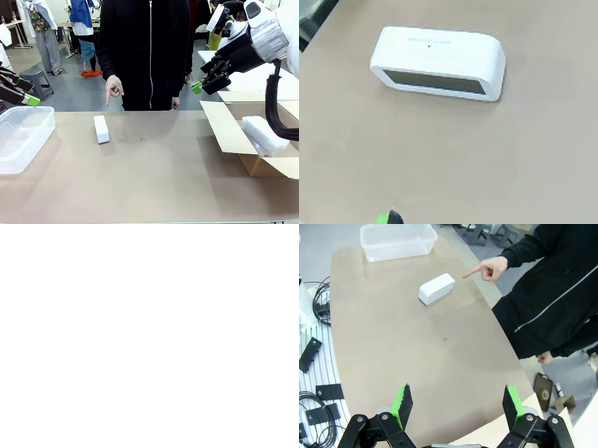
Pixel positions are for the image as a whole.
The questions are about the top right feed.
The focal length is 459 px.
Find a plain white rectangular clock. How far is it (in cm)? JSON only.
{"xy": [440, 63], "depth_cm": 45.0}
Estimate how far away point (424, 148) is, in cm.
49.6
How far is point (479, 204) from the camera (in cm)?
46.4
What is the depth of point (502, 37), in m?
0.528
